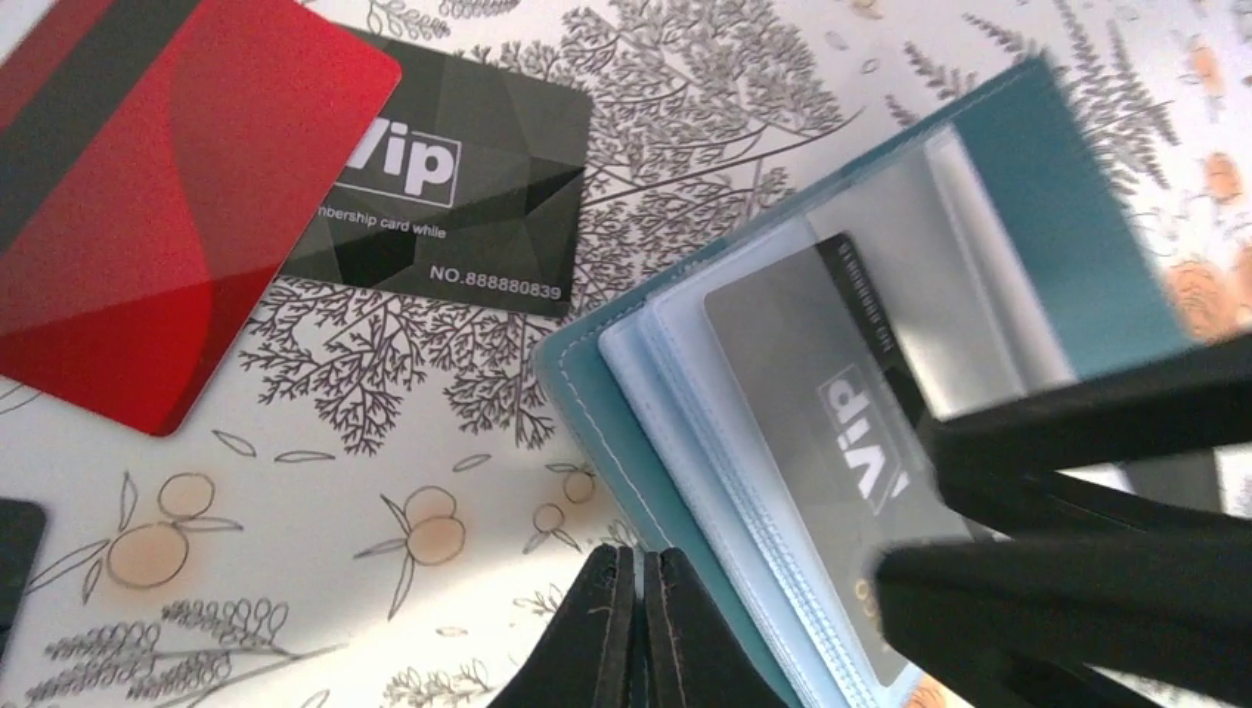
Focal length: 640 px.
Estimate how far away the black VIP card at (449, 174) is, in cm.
13.2
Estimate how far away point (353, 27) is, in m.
0.13
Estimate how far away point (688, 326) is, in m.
0.12
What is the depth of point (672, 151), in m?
0.15
